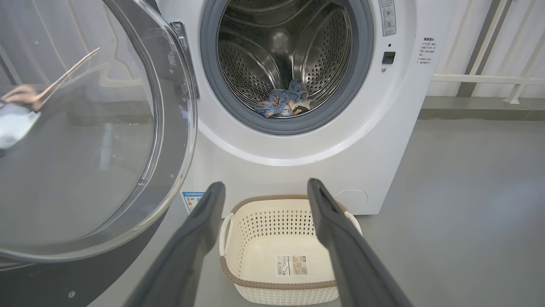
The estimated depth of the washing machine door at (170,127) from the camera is 12 inches.
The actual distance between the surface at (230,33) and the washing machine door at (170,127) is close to 18 inches.
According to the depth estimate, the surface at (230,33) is 25 inches from the camera.
